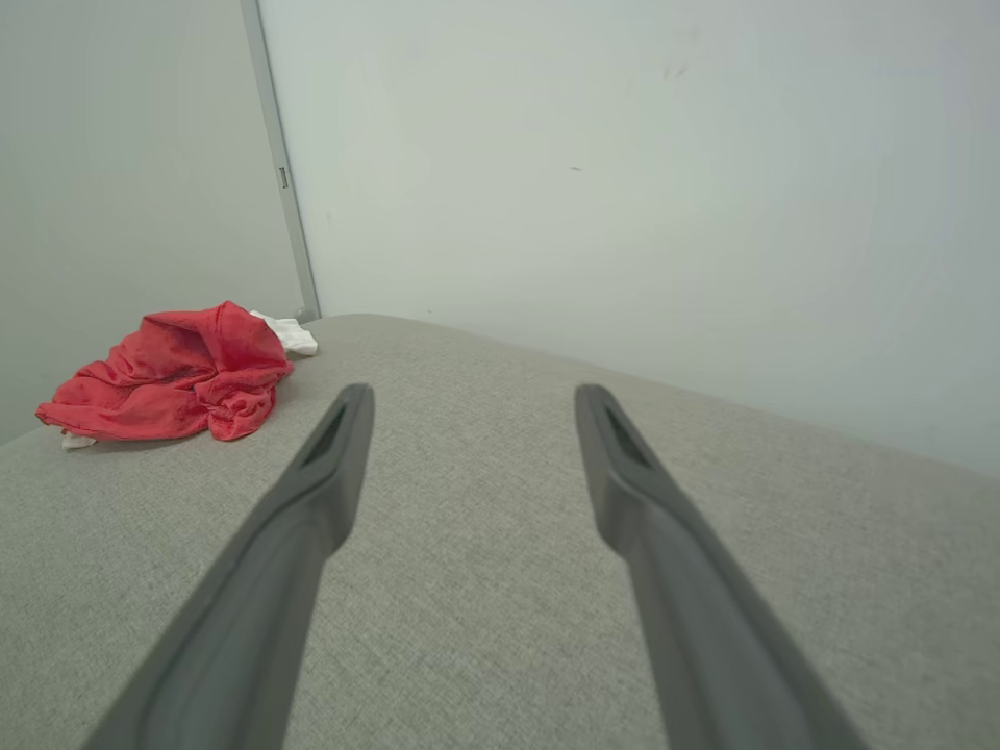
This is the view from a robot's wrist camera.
### Find the true width of the garment seen at (186, 378). Answer in cm. Reply in plain English.
The width of the garment seen at (186, 378) is 9.6 cm.

### Guess how far the garment seen at (186, 378) is from the lens. Answer in cm. Reply in plain English.
From the lens, the garment seen at (186, 378) is about 40.5 cm away.

